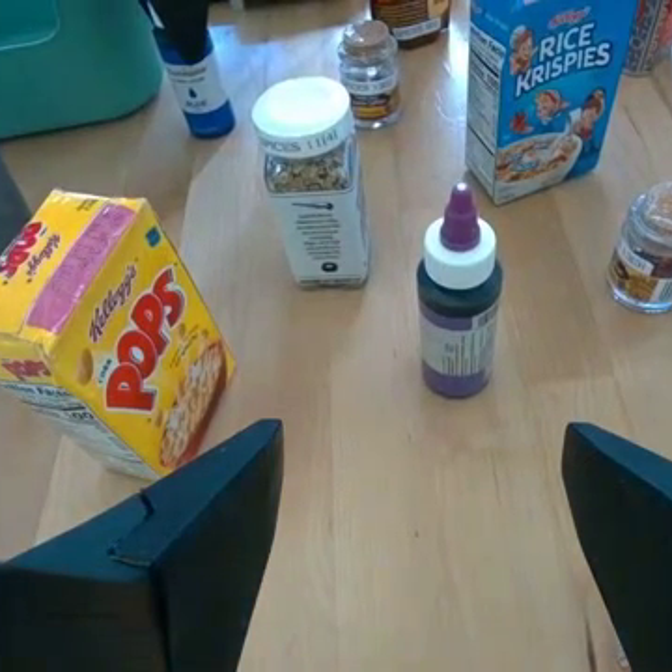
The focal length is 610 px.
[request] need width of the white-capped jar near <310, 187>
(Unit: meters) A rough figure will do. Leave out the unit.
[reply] 0.04
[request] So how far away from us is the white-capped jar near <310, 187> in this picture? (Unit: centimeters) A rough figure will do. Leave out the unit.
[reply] 29
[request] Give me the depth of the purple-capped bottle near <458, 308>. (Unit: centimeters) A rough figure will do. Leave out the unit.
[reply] 24
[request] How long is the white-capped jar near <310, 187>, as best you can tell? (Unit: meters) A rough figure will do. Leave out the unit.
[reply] 0.11
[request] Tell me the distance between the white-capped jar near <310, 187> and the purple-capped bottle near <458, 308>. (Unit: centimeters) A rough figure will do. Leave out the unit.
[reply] 10
